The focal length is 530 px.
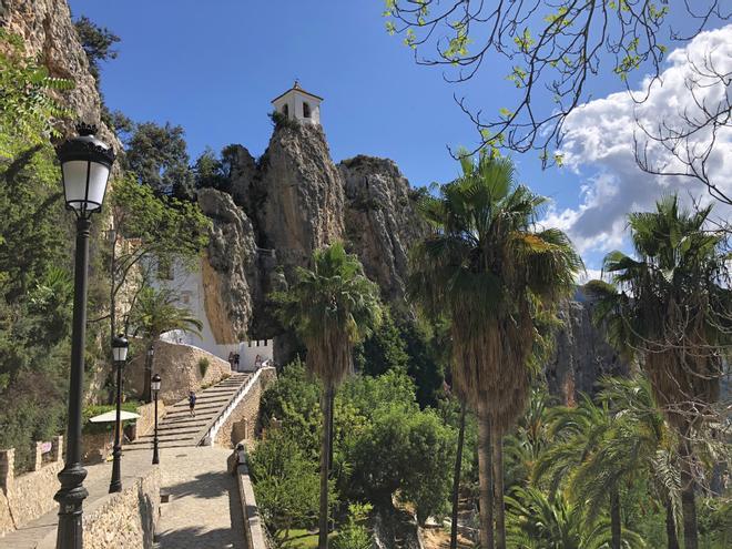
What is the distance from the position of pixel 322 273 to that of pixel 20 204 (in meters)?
8.98

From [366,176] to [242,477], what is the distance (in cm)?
4493

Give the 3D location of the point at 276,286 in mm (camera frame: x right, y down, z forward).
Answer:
(-7306, 998, 43188)

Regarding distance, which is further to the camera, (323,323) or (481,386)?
(323,323)

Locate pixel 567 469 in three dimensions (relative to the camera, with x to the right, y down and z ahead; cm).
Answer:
(581, 564, 1524)

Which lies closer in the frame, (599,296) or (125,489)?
(125,489)

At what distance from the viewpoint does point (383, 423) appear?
76.2 feet

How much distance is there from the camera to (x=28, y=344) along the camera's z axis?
1350cm

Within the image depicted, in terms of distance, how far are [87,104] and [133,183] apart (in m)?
5.51

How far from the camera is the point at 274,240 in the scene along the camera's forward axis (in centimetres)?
4659

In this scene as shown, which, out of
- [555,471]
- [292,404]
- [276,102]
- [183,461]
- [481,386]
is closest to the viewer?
[481,386]

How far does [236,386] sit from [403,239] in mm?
30016

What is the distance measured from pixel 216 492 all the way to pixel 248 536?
5167 mm

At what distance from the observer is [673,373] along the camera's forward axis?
1062 cm

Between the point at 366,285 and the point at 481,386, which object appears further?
the point at 366,285

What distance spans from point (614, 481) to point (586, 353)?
59849 mm

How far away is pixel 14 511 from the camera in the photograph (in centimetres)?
1186

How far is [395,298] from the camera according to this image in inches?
2020

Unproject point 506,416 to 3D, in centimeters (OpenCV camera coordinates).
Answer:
(397, 402, 1495)

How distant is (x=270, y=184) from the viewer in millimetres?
47969

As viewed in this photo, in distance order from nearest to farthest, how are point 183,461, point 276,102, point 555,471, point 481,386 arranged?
point 481,386, point 555,471, point 183,461, point 276,102

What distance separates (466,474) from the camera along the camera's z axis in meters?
30.0

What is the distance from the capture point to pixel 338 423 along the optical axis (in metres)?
24.8
